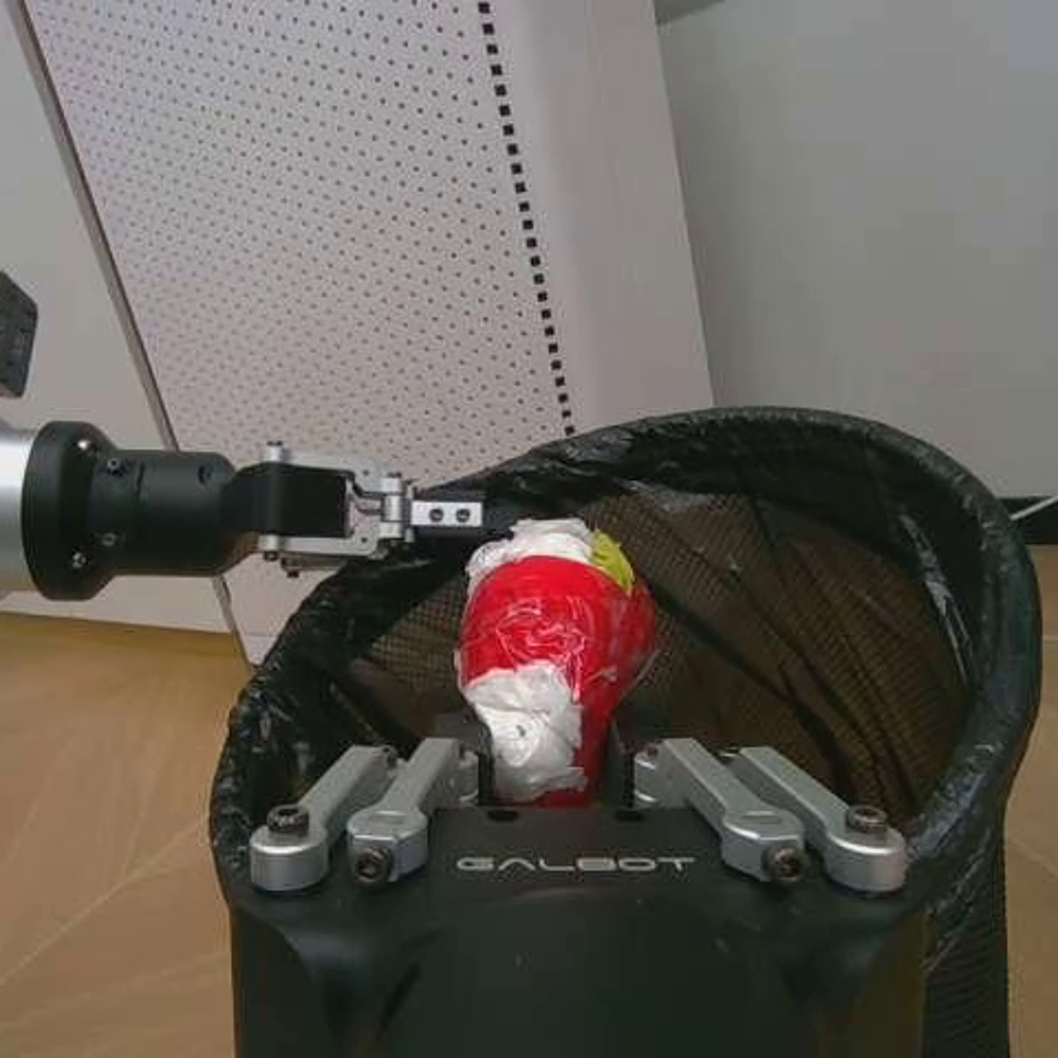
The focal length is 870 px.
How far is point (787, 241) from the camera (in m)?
1.038
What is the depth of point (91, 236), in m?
0.963
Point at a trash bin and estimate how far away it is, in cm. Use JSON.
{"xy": [838, 523], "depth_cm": 28.8}
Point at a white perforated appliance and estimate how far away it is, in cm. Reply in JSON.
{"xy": [393, 219], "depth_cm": 72.0}
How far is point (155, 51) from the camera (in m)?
0.778
